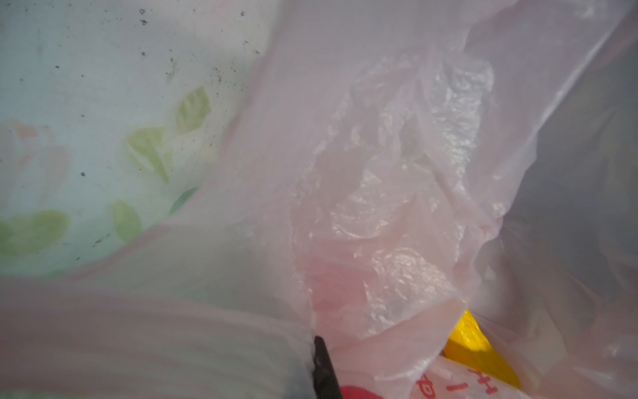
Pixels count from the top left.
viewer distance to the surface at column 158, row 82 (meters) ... 0.131
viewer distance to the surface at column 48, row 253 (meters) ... 0.104
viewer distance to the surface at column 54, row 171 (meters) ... 0.109
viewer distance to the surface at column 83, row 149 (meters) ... 0.114
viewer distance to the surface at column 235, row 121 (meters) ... 0.144
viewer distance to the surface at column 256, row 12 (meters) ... 0.161
